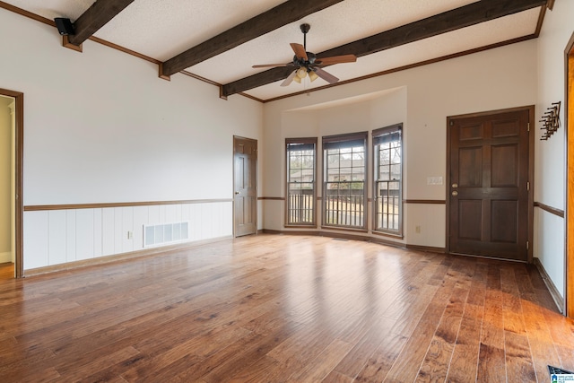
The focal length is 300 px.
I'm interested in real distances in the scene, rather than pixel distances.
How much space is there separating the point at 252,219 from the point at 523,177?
4.80 meters

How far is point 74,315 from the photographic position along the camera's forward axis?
8.00 feet

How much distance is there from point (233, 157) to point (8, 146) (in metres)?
3.38

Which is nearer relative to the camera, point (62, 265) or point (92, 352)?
point (92, 352)

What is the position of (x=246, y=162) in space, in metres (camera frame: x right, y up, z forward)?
(-0.88, 0.62, 6.51)

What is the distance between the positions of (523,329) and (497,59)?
3.69m

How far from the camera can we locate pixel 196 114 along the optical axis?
215 inches

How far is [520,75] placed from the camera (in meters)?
4.07

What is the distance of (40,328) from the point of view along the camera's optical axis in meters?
2.19

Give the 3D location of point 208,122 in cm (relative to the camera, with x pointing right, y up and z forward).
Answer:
(-147, 129, 566)

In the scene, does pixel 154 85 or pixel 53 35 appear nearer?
pixel 53 35

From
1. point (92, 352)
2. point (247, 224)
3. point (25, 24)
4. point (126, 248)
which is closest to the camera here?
point (92, 352)

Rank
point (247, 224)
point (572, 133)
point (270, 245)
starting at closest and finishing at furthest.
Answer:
point (572, 133) < point (270, 245) < point (247, 224)

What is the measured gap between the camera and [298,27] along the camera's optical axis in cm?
382

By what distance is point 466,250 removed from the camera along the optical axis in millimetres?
4531

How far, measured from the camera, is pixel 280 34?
3.99 meters

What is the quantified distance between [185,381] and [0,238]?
4274 mm

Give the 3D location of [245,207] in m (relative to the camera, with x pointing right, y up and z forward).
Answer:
(-0.89, -0.35, 6.49)

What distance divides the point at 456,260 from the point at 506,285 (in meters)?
1.11

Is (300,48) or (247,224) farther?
(247,224)

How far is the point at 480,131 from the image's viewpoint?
438cm

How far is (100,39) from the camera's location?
4086mm

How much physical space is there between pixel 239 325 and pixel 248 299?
52 centimetres
